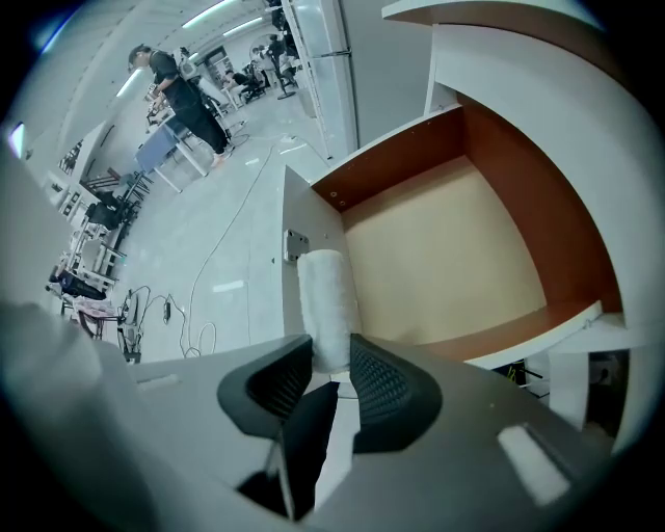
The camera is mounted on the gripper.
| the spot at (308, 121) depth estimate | 1.45 meters |
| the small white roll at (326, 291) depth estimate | 0.11 meters |
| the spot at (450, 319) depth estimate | 0.17 meters |
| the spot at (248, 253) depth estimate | 0.88 meters |
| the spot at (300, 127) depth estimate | 1.41 meters |
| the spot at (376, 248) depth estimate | 0.26 meters |
